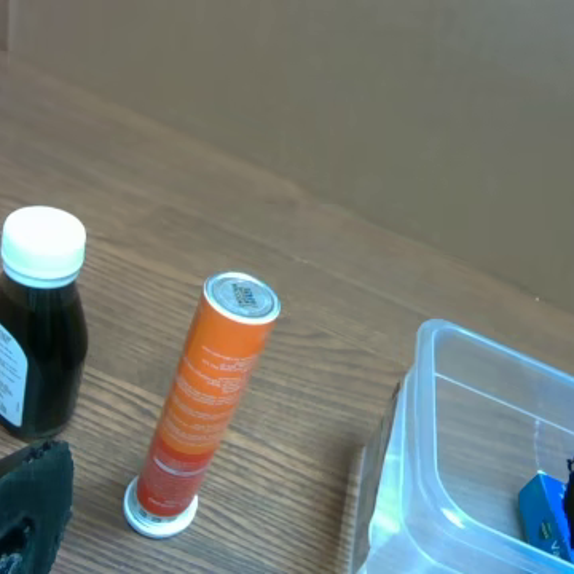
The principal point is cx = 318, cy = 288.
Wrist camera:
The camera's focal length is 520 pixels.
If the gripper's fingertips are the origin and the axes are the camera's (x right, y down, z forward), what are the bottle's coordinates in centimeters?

(-11.8, -1.2, 12.0)

